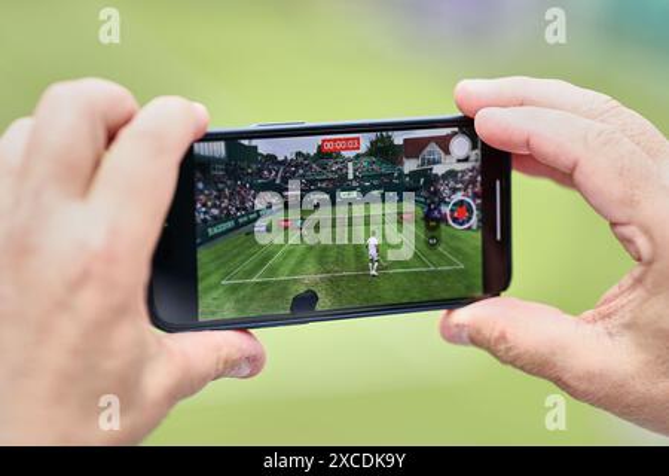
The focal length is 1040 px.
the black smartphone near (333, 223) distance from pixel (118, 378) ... 119 millimetres
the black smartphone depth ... 424 millimetres
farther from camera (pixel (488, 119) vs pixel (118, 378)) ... pixel (488, 119)
